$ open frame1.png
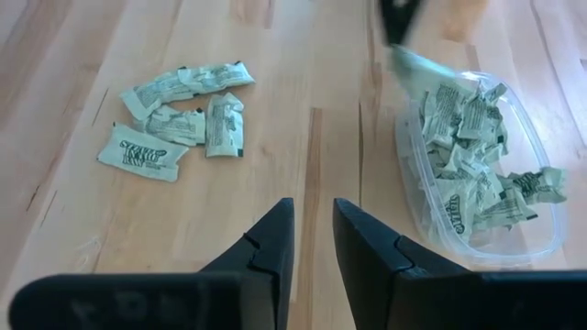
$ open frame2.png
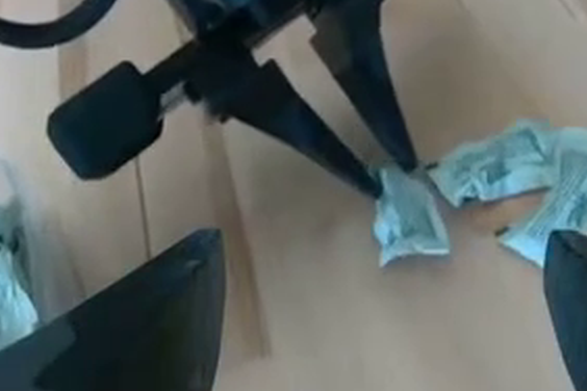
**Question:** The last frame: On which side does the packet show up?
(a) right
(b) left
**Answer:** (a)

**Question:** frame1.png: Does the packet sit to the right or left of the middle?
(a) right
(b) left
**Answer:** (b)

